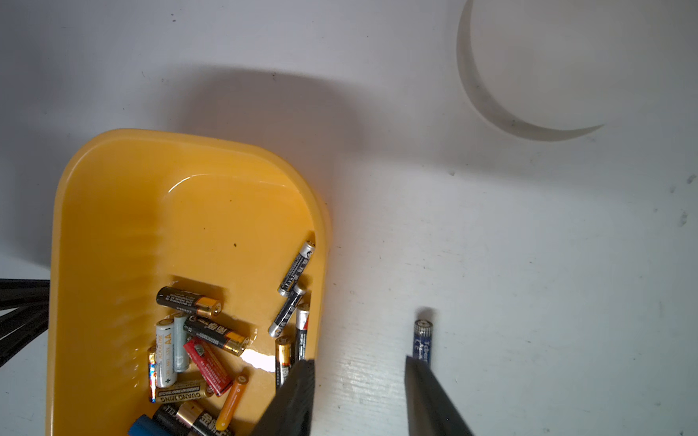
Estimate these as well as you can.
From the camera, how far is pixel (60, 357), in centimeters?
16.9

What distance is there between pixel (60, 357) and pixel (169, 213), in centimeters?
10.4

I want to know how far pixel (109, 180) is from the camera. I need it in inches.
6.9

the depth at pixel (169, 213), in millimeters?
219

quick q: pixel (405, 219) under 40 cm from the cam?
yes

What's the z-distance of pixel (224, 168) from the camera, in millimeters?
209

